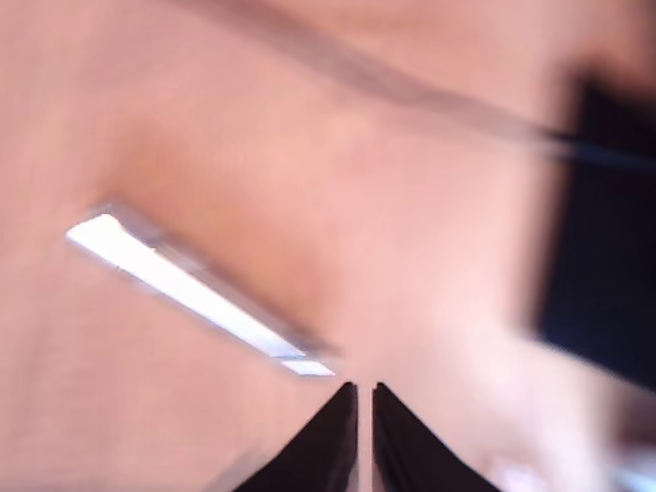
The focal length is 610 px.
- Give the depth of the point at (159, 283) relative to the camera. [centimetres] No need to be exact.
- 24 centimetres
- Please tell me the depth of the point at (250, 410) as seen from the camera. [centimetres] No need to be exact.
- 26 centimetres
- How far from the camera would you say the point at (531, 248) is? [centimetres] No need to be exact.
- 36 centimetres
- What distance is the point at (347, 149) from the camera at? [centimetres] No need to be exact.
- 30 centimetres
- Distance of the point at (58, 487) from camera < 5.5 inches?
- no
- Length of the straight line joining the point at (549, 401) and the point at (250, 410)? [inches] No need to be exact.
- 7 inches
